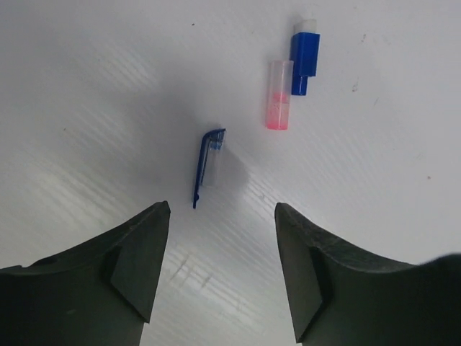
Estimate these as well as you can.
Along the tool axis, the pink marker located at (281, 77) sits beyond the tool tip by 6.7cm.
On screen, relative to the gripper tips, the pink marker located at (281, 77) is higher.
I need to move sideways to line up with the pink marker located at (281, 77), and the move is 3.5cm to the right.
